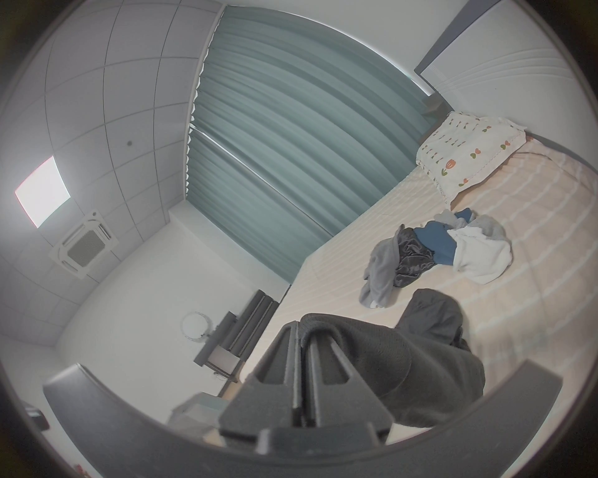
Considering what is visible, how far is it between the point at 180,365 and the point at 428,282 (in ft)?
11.022

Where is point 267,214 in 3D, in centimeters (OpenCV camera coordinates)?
(-44.0, -35.1, 226.4)

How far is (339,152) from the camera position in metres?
1.376

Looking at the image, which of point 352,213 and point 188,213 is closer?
point 352,213

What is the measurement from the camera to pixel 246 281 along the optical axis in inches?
114.40

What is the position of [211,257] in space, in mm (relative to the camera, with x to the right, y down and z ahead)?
(-1674, 341, 2884)

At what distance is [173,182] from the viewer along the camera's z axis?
7.565ft

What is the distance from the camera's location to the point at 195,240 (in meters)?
2.803

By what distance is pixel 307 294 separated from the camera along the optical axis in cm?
117.0

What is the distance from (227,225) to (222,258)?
2.054 ft

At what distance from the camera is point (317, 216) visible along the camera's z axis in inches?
76.76

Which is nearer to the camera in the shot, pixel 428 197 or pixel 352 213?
pixel 428 197

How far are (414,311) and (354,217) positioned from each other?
1.492 meters

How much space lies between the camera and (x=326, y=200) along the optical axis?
5.789 feet

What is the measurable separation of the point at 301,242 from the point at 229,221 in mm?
1404

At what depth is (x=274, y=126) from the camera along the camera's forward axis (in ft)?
4.706

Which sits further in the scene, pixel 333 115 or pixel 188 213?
pixel 188 213

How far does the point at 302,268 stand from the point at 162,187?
2.646 metres

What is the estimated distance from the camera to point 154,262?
240.2 centimetres

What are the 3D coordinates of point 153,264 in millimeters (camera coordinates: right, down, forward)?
(-2724, 470, 2372)

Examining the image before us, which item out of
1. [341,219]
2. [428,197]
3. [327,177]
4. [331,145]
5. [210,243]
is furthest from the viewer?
[210,243]

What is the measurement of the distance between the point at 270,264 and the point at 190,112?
9.292ft

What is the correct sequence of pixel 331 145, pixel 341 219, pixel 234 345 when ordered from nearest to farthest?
1. pixel 331 145
2. pixel 341 219
3. pixel 234 345
